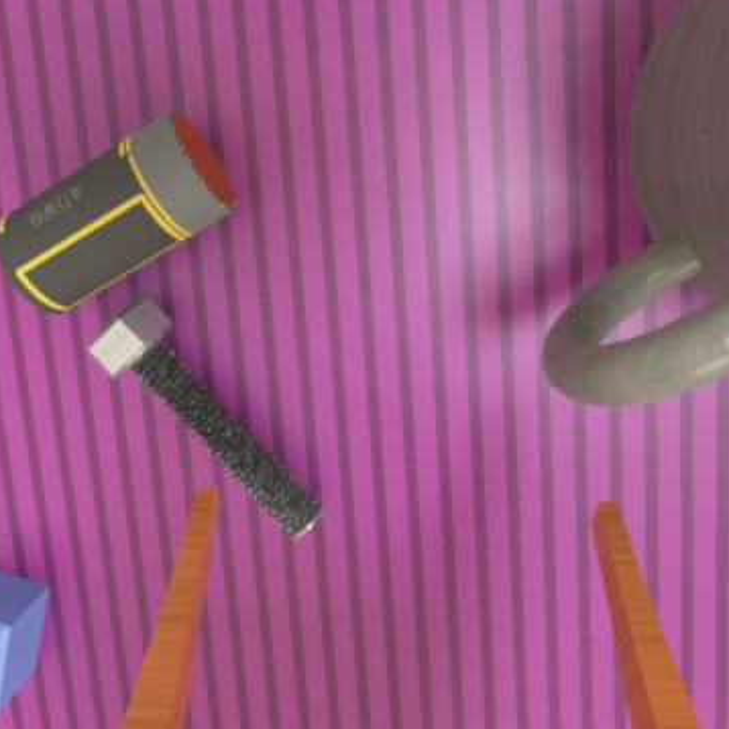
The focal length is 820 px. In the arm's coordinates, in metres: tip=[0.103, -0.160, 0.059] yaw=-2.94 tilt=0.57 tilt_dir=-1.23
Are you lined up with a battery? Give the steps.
Battery: at (113, 214)
Spot straight below the gripper: (413, 412)
Offset right in the image ≈ -0.067 m
Offset up in the image ≈ 0.048 m
Image right, in the arm's axes = (cos(yaw), sin(yaw)) = (cos(-2.94), sin(-2.94)) = (-0.980, -0.200)
Image up, in the arm's axes = (-sin(yaw), cos(yaw)) = (0.200, -0.980)
Move = offset right · image right + offset up · image up = -0.067 · (-0.980, -0.200) + 0.048 · (0.200, -0.980) = (0.075, -0.034) m
Goal = tip + move = (0.103, -0.160) + (0.075, -0.034) = (0.178, -0.194) m
Distance to move = √(0.075² + (-0.034)²) = 0.082 m
Lined up (within 0.02 m)? 0.082 ≥ 0.02, so no
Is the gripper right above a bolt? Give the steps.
Bolt: at (233, 444)
Spot straight below the gripper: (413, 412)
Offset right in the image ≈ -0.043 m
Offset up in the image ≈ -0.006 m
Image right, in the arm's axes = (cos(yaw), sin(yaw)) = (cos(-2.94), sin(-2.94)) = (-0.980, -0.200)
Image up, in the arm's axes = (-sin(yaw), cos(yaw)) = (0.200, -0.980)
Move = offset right · image right + offset up · image up = -0.043 · (-0.980, -0.200) + (-0.006) · (0.200, -0.980) = (0.041, 0.014) m
Goal = tip + move = (0.103, -0.160) + (0.041, 0.014) = (0.144, -0.146) m
Distance to move = √(0.041² + 0.014²) = 0.043 m
Lined up (within 0.02 m)? 0.043 ≥ 0.02, so no
